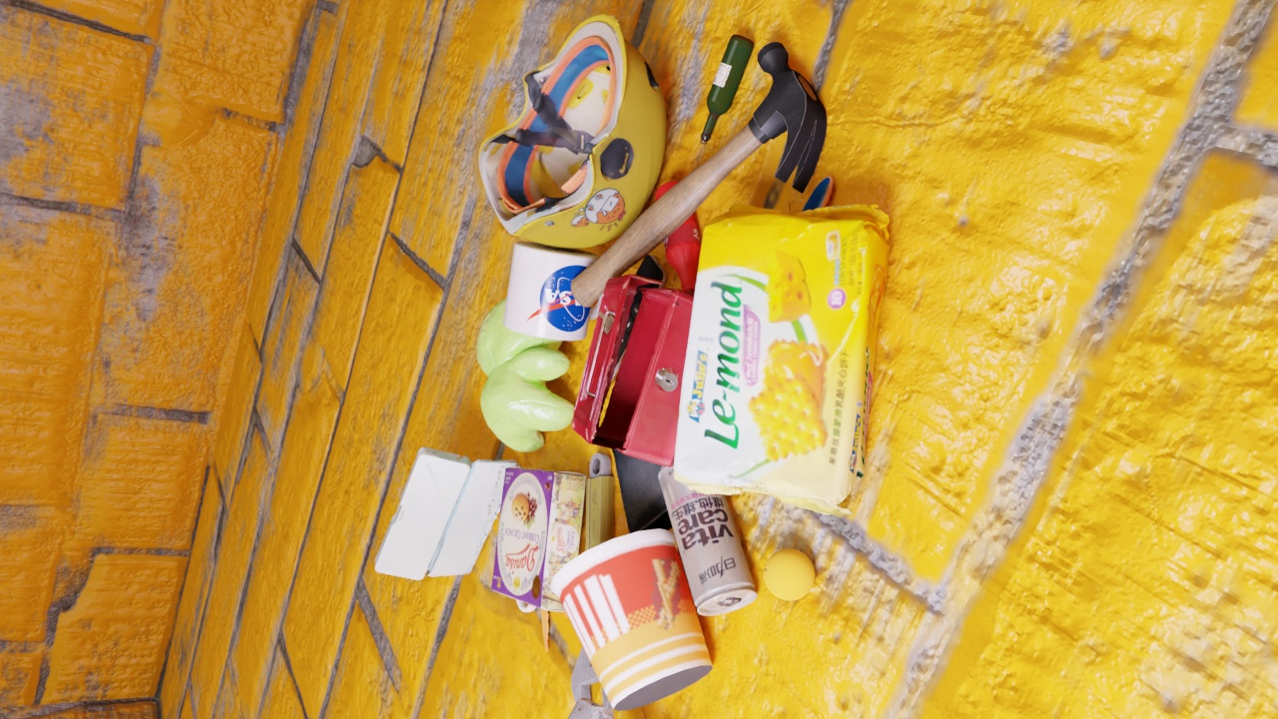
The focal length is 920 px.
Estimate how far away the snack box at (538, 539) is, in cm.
102.8
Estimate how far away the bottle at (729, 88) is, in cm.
88.8
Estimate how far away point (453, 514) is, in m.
1.134
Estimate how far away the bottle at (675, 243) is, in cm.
90.3
